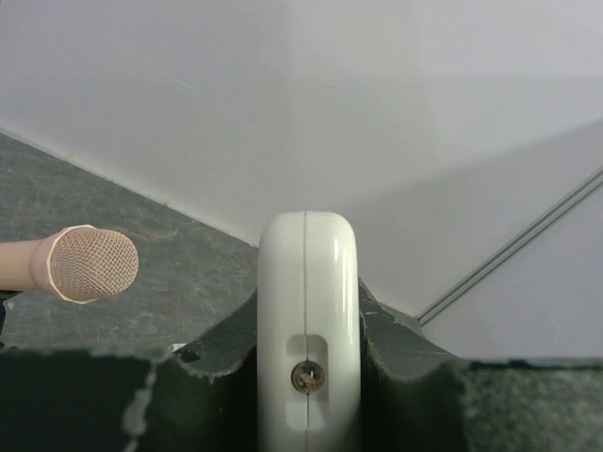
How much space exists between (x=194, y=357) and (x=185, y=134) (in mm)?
764

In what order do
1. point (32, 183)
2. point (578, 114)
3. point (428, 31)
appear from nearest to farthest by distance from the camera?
point (32, 183)
point (428, 31)
point (578, 114)

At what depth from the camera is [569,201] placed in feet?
3.295

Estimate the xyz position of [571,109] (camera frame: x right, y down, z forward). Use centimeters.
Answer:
(59.1, -25.5, 85.4)

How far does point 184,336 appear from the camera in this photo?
0.647 metres

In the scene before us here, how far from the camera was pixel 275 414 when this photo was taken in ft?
0.217

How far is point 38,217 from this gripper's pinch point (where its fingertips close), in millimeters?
634

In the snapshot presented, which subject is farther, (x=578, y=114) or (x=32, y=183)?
(x=578, y=114)

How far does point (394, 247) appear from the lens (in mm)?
1049

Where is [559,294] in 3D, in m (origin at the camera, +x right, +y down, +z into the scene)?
(0.622, 0.165, 0.945)

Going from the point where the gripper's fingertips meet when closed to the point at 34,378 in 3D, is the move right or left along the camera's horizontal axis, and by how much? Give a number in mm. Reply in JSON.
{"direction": "left", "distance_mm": 27}

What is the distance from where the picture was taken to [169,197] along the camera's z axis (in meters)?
0.861

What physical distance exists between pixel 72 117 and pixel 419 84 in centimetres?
64.7

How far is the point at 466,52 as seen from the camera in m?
0.750

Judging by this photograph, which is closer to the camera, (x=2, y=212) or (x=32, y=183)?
(x=2, y=212)

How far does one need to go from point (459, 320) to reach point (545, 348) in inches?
9.91

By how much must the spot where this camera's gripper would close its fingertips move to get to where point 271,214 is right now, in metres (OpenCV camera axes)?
(-0.071, -0.046, 0.780)

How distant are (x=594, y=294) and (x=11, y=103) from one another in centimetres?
122.9

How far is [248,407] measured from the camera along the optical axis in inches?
2.89

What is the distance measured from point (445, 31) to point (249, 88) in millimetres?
371

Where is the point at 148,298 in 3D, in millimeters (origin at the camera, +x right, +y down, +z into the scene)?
(-243, 115, 655)

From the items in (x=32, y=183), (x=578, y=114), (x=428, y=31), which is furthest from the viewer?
(x=578, y=114)

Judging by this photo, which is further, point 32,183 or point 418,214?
point 418,214

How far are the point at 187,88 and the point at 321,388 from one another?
751 millimetres

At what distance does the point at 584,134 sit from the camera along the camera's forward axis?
2.948ft

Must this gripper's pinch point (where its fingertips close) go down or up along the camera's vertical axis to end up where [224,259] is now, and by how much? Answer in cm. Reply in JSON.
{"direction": "down", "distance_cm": 4.9}

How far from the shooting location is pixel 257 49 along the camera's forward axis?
2.315 feet
